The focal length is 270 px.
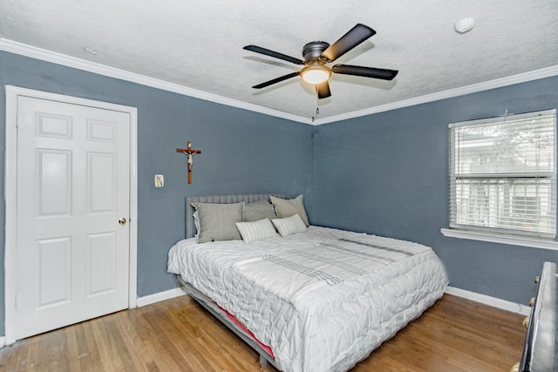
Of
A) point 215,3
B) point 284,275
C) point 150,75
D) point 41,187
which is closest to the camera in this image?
point 215,3

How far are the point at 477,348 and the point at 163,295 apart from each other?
3080 millimetres

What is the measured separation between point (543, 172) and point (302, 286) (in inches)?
108

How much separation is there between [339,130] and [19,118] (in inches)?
154

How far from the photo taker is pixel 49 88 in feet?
7.91

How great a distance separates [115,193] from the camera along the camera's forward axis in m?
2.77

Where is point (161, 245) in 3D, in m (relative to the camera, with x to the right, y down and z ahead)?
(-1.35, 0.68, 3.07)

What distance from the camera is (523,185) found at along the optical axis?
277 centimetres

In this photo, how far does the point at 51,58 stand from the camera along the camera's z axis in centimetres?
240

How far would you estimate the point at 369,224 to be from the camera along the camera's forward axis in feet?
13.2

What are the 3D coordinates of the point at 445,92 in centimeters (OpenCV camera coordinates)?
(203, -113, 324)

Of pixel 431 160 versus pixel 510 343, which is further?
pixel 431 160

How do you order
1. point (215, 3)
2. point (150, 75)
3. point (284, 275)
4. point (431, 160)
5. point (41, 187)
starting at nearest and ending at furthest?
point (215, 3)
point (284, 275)
point (41, 187)
point (150, 75)
point (431, 160)

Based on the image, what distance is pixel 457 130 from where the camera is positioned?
318 centimetres

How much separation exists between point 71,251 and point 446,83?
427 centimetres

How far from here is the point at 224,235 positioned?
10.0 feet

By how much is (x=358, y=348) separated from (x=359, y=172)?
2786 mm

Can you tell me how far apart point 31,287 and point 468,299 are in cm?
444

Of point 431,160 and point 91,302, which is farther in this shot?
point 431,160

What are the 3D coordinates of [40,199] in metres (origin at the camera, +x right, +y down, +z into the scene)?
(-2.12, 0.12, 2.37)

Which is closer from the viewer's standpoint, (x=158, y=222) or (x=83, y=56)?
(x=83, y=56)

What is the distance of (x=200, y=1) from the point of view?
66.4 inches

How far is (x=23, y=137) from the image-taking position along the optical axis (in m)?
2.29
